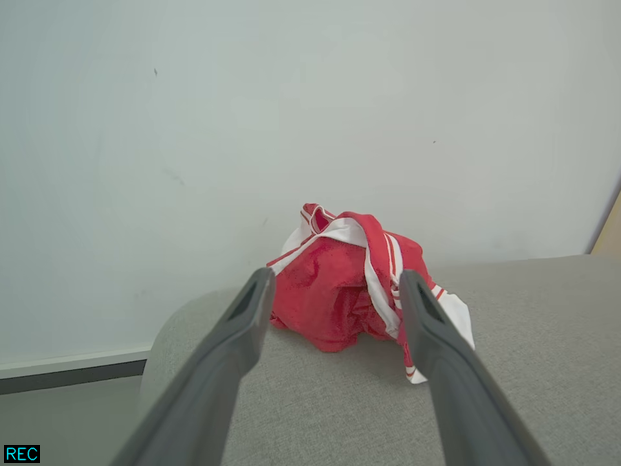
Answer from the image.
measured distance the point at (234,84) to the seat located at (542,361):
0.58 m
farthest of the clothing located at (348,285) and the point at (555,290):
the point at (555,290)
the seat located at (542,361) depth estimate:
0.27 m
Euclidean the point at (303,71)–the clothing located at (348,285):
0.45 m
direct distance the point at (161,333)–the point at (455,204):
0.71 m
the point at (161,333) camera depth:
0.39 m
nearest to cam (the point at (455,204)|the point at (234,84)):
the point at (234,84)
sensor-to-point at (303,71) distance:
0.58 m
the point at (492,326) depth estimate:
0.33 m
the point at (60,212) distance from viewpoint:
0.55 m
